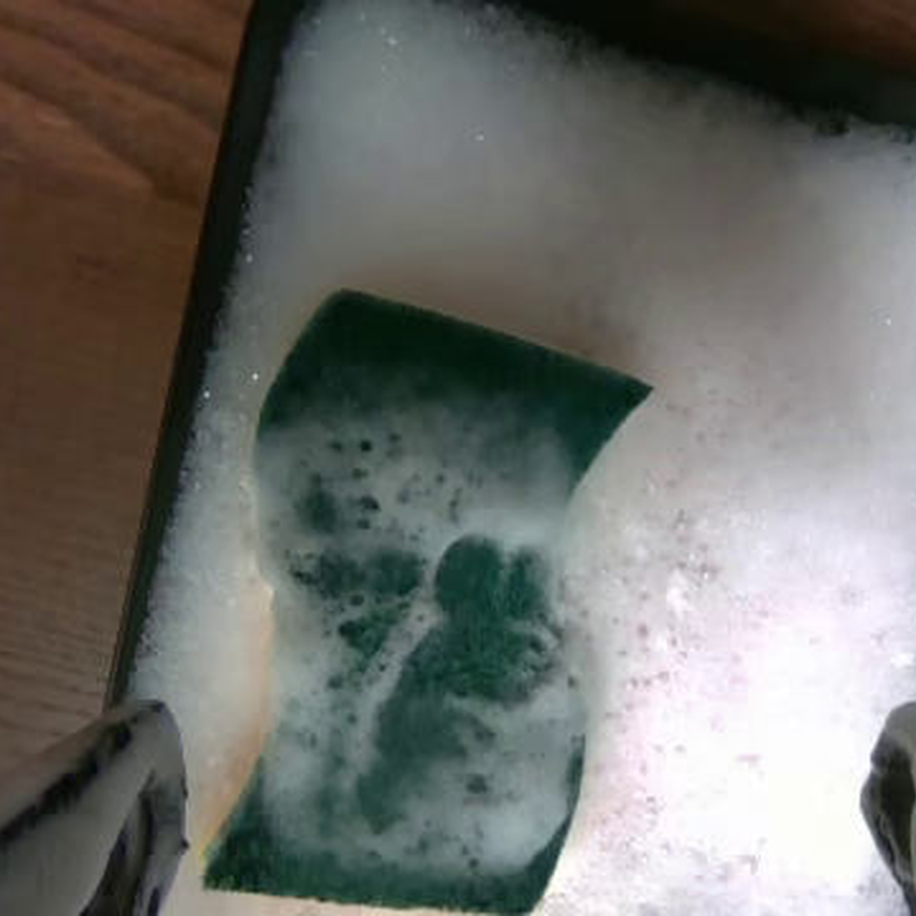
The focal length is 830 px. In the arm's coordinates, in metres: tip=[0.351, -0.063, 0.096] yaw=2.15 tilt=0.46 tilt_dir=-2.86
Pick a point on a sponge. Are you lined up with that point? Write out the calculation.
Sponge: at (426, 639)
Where the gripper would land: (476, 623)
Error right in the image: about -0.009 m
Error up in the image: about -0.003 m
Image right, in the arm's axes = (cos(yaw), sin(yaw)) = (cos(2.15), sin(2.15)) = (-0.547, 0.837)
Image up, in the arm's axes = (-sin(yaw), cos(yaw)) = (-0.837, -0.547)
Move = error right * image right + error up * image up = -0.009 * (-0.547, 0.837) + (-0.003) * (-0.837, -0.547) = (0.007, -0.006) m
Goal = tip + move = (0.351, -0.063) + (0.007, -0.006) = (0.358, -0.069) m
Distance to move = sqrt(0.007^2 + (-0.006)^2) = 0.009 m
Lined up (within 0.02 m)? 0.009 < 0.02, so yes
